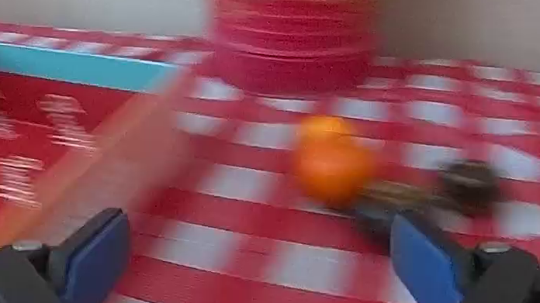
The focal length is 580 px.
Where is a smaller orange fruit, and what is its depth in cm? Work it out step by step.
Pixel: (334, 170)
Edges: (307, 195), (356, 139)
Size in the image = √((356 - 307)² + (195 - 139)²) = 74 px
Real size ≈ 3.9 cm
Depth = focal length × real size / size in the image = 580 × 3.9 / 74 = 30.6 cm
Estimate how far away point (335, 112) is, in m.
0.419
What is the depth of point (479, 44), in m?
0.537
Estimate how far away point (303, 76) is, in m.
0.438
